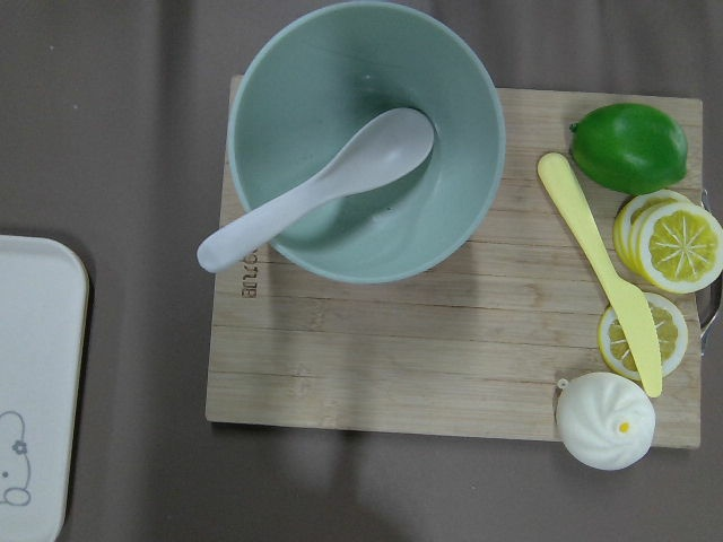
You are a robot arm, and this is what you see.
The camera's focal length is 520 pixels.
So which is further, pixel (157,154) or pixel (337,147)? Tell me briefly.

Seen from the camera, of pixel (157,154) and pixel (337,147) the further one is pixel (157,154).

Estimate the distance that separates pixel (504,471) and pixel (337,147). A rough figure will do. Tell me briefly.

Between pixel (504,471) and pixel (337,147), the distance is 24cm.

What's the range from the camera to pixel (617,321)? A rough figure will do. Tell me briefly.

From the viewpoint of this photo, pixel (617,321) is 34cm away.

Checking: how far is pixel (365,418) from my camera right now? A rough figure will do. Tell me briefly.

Pixel (365,418) has a depth from the camera of 34cm.

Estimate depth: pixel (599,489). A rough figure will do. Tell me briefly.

In this image, the depth of pixel (599,489) is roughly 35cm.

